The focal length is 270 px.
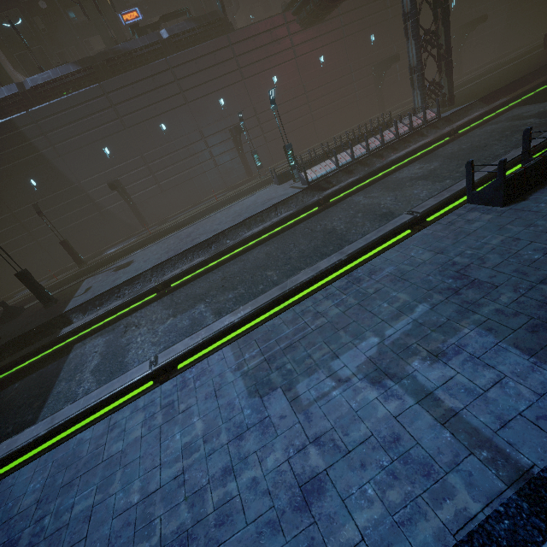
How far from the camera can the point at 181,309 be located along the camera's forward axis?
473 inches

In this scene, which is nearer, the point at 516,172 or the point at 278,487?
the point at 278,487

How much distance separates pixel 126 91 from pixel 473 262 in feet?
95.3

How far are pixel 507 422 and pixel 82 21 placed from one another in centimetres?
4612

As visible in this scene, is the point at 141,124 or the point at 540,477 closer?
the point at 540,477

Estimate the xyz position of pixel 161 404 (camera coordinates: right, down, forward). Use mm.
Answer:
(-2509, 2929, 6105)

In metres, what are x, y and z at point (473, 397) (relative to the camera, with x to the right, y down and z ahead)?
(2.84, 1.77, 3.89)

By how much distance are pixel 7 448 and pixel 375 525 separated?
9.63m

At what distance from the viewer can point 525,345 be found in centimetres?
421

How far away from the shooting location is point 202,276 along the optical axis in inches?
563

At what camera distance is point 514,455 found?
322 centimetres

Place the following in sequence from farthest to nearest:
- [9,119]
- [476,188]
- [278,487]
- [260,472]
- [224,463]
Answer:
[9,119]
[476,188]
[224,463]
[260,472]
[278,487]

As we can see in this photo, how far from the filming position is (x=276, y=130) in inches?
1148

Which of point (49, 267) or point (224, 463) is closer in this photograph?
point (224, 463)

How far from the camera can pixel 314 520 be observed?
3418 millimetres

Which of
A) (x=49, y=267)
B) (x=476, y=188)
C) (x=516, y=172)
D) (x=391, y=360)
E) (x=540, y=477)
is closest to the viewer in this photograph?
(x=540, y=477)

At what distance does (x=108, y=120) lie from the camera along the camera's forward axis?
78.4ft

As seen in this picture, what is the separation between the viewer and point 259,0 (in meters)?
35.9

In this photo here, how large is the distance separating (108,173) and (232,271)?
1988 centimetres

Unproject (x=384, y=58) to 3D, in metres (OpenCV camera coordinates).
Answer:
(12.51, -24.30, 30.92)

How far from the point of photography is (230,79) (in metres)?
26.1

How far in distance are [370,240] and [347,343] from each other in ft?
16.1

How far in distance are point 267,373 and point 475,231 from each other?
632 centimetres
